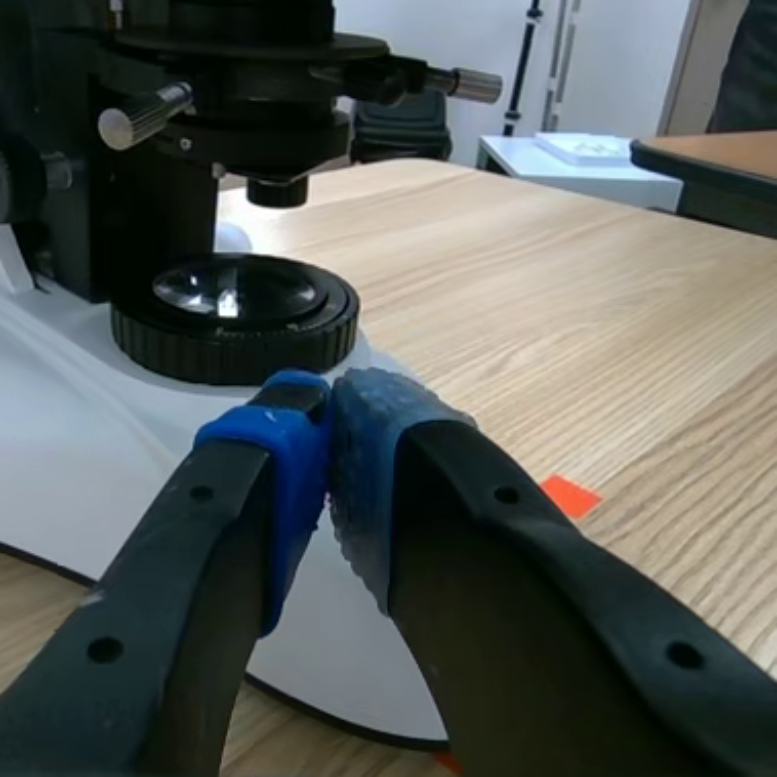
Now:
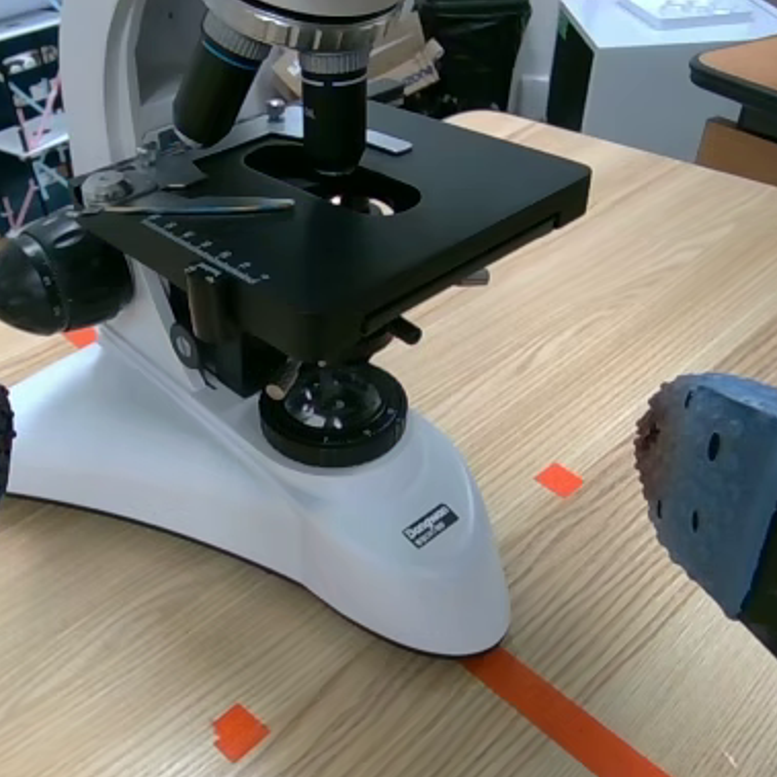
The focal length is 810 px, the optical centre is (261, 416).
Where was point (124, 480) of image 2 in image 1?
out of view
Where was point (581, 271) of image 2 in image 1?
[552, 286]
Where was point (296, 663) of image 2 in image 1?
hidden
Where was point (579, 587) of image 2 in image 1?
hidden
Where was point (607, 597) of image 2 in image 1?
hidden
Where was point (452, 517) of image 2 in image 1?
hidden
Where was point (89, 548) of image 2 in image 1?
out of view
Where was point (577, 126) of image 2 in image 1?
hidden
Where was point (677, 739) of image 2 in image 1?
out of view
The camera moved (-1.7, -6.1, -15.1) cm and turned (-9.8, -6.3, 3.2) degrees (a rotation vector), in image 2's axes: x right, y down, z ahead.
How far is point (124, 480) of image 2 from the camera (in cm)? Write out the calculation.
Match in image 1: out of view, so can't triangulate
Estimated depth ≈ 38.4 cm
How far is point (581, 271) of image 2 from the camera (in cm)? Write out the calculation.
Match in image 1: (552, 286)
Lens distortion: small
With the camera's turn undone = (552, 286) rotated by (9.8, 6.3, -3.2) degrees = (661, 107)
Disparity in y = 107 - 271 = -164 px
Pixels from centre = 107 - 416 = -309 px
Depth = (focal length * move down - pixels from centre * move ahead) / disparity = (810 * (-6.1) - (-309) * (-15.1)) / (-164) = (-4941 - 4665.9) / (-164) = -9606.9 / (-164) = 58.6 cm
